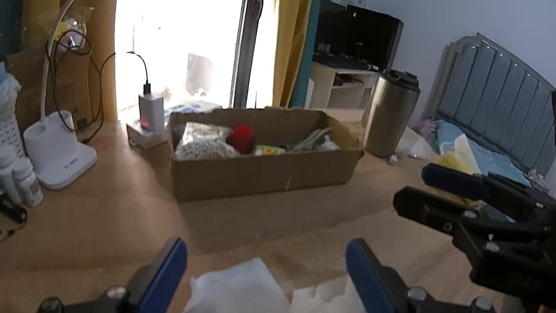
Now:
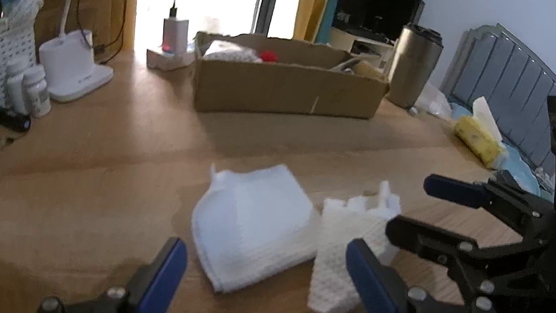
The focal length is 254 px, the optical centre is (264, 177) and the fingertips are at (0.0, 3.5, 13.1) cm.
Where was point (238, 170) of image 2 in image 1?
[217, 268]
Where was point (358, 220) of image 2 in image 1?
out of view
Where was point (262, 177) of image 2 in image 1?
[238, 274]
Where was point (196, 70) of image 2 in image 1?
[172, 165]
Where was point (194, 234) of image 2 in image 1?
out of view
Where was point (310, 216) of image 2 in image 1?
[281, 305]
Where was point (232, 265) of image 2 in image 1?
out of view
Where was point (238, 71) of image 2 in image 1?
[211, 167]
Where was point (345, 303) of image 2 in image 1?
out of view
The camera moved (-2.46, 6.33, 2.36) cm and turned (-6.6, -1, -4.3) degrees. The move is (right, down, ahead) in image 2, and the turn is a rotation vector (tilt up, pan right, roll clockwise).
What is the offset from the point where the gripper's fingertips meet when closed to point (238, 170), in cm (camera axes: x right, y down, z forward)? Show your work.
In image 1: (217, 268)
Lens distortion: too large to triangulate
Estimated depth ≈ 22.5 cm
Right of the camera = (x - centre x) · depth / focal length = (238 - 264) · 22.5 / 254 = -2.3 cm
Down from the camera = (y - centre y) · depth / focal length = (170 - 177) · 22.5 / 254 = -0.6 cm
Offset = (right, down, depth) - fingertips = (-2.3, -0.6, 22.5) - (0.0, 3.5, 13.1) = (-2.3, -4.1, 9.4) cm
If I closed now, would that point be between the fingertips? no
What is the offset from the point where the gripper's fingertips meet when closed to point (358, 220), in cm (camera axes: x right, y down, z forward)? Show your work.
In image 1: out of view, so can't triangulate
Estimated depth ≈ 16.6 cm
Right of the camera ≈ 6.6 cm
Down from the camera ≈ 3.0 cm
Offset = (right, down, depth) - fingertips = (6.6, 3.0, 16.6) - (0.0, 3.5, 13.1) = (6.6, -0.5, 3.5) cm
If I closed now, would that point be between the fingertips? no
